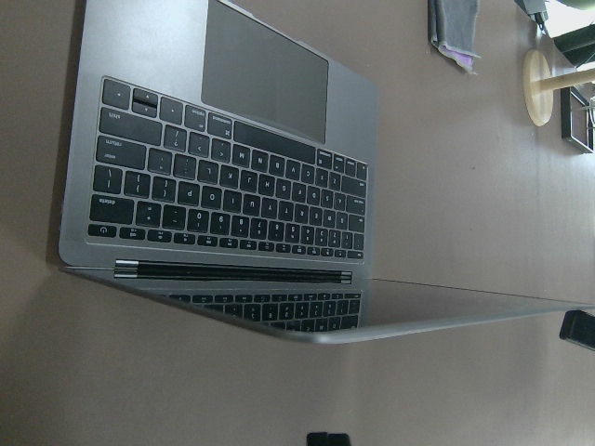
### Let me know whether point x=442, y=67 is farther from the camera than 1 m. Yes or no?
no

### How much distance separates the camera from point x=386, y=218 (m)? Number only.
0.500

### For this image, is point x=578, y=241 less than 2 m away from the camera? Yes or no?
yes

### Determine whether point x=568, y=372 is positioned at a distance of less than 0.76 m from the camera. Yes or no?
no

